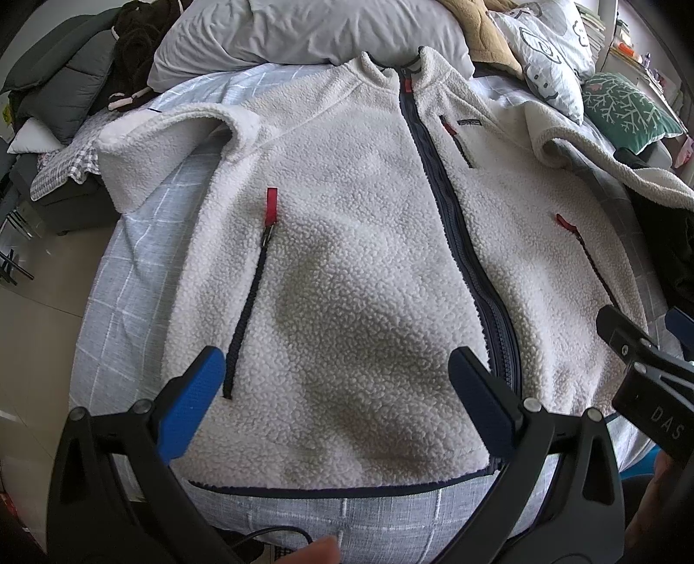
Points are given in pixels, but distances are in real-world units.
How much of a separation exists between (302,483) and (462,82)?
0.643 meters

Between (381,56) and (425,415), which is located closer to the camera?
(425,415)

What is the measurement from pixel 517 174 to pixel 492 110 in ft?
0.647

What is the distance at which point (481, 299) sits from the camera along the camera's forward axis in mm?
214

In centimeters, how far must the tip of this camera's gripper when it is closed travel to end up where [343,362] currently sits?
6.8

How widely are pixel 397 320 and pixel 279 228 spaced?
0.152 meters

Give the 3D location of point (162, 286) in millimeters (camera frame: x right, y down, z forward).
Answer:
(-194, 9, 247)

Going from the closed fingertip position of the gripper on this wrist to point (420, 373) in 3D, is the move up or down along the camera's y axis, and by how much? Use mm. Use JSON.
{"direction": "down", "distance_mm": 31}

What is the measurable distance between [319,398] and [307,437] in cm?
3.3

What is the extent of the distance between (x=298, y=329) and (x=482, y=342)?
0.484ft

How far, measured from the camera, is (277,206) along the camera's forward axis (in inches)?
11.06

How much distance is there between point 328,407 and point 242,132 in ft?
1.078

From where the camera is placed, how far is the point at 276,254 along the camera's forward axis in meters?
0.251

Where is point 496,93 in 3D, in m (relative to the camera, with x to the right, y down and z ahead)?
(0.370, -0.434, 0.427)

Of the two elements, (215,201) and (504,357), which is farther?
(215,201)

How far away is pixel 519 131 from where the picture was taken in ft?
1.177

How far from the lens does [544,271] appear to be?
22.8 cm

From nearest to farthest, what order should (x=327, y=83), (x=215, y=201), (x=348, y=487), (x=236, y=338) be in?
1. (x=348, y=487)
2. (x=236, y=338)
3. (x=215, y=201)
4. (x=327, y=83)

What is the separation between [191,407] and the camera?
7.4 cm

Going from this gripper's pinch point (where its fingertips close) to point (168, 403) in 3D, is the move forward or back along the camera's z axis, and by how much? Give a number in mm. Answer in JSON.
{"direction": "back", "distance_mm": 65}

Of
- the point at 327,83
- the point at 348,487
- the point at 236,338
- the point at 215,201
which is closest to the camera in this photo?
the point at 348,487

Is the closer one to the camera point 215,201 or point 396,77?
point 215,201

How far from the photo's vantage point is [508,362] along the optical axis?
173 millimetres

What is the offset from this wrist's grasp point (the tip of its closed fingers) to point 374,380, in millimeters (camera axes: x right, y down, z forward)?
(25, 37, 48)

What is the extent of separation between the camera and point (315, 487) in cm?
14.4

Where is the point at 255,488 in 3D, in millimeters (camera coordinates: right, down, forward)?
(-61, 153, 143)

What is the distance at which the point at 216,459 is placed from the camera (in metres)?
0.158
